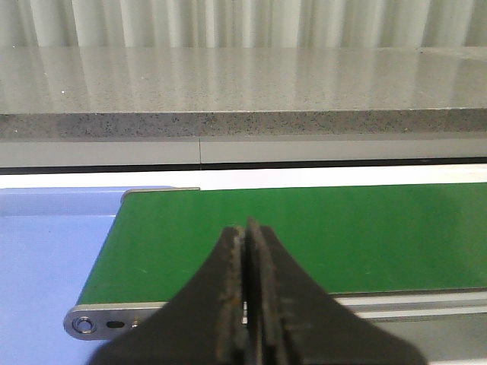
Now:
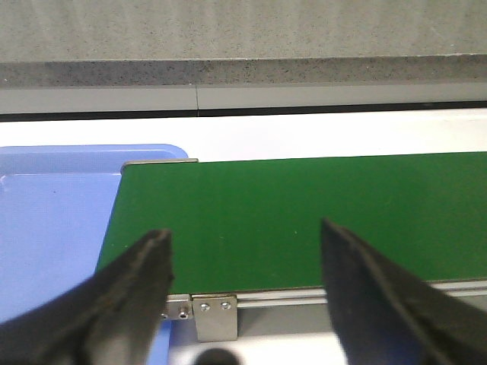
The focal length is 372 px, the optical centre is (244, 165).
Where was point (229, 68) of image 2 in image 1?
[231, 120]
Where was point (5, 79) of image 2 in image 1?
[16, 130]
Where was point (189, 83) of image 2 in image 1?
[193, 135]
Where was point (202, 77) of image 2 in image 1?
[205, 128]
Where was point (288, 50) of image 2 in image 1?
[287, 105]
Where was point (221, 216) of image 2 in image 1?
hidden
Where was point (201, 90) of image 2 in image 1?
[204, 144]
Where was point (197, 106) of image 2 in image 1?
[200, 160]
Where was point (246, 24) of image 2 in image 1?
[247, 89]
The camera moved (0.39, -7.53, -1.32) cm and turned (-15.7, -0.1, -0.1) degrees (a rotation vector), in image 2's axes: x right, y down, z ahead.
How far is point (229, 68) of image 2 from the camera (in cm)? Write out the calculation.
Same point in image 1: (231, 120)
Lens distortion: small
Corrected for the turn = (231, 120) rotated by (15.7, 0.1, 0.1) degrees = (231, 10)
Parallax in y = 10 - 68 = -58 px
Pixels from centre = 10 - 165 = -155 px
Depth = (focal length * move down - pixels from centre * move ahead) / parallax = (372 * (-7.53) - (-155) * (-1.32)) / (-58) = (-2801.16 - 204.6) / (-58) = -3005.76 / (-58) = 51.8 cm
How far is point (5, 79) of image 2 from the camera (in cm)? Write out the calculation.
Same point in image 1: (16, 130)
Lens distortion: small
Corrected for the turn = (16, 130) rotated by (15.7, 0.1, 0.1) degrees = (2, 21)
Parallax in y = 21 - 79 = -58 px
Pixels from centre = 21 - 165 = -144 px
Depth = (focal length * move down - pixels from centre * move ahead) / parallax = (372 * (-7.53) - (-144) * (-1.32)) / (-58) = (-2801.16 - 190.08) / (-58) = -2991.24 / (-58) = 51.6 cm
